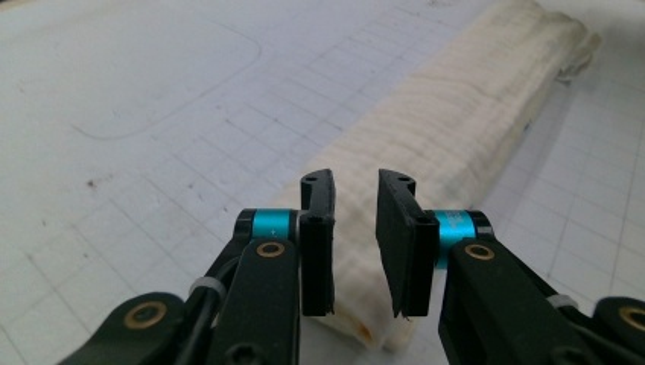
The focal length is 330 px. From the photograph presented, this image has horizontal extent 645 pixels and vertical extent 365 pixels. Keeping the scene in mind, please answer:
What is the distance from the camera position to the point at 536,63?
8.39 inches

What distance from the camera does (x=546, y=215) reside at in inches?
6.75

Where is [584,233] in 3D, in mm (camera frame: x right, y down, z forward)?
(132, 26, 165)

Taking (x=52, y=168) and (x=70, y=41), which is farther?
(x=70, y=41)

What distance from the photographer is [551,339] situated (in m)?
0.05

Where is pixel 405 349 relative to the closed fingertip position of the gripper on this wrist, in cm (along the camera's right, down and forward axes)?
(2.3, 5.8, 1.5)

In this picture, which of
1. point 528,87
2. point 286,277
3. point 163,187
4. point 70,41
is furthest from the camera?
point 70,41

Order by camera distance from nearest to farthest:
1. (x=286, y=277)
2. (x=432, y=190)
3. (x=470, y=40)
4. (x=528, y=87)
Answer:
(x=286, y=277) → (x=432, y=190) → (x=528, y=87) → (x=470, y=40)

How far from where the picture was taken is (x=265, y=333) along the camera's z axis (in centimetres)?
5.0

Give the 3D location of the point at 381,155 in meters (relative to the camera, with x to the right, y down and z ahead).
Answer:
(0.029, -0.013, 0.166)

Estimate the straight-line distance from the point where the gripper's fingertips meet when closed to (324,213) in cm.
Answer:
3.7

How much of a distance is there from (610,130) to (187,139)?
272mm

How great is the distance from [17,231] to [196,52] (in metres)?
0.17

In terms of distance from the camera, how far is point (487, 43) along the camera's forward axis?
0.23 m

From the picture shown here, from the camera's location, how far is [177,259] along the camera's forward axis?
14.8 centimetres

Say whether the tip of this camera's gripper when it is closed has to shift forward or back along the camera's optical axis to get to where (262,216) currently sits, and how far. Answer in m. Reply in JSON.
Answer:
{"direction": "back", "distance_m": 0.031}

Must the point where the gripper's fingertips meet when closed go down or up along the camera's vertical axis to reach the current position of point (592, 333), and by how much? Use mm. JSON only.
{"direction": "down", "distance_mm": 18}

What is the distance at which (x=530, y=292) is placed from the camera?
2.29 inches

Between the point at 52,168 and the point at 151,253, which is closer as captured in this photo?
the point at 151,253

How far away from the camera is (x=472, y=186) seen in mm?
160

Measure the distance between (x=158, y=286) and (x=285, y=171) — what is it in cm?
8.3

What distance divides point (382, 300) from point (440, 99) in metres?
0.13

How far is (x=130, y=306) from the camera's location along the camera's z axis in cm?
5.8

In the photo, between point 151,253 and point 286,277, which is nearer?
point 286,277

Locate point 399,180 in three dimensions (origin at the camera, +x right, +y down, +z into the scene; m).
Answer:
(0.022, -0.001, 0.096)

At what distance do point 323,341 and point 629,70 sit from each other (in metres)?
0.32

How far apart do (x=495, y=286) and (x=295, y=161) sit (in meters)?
0.14
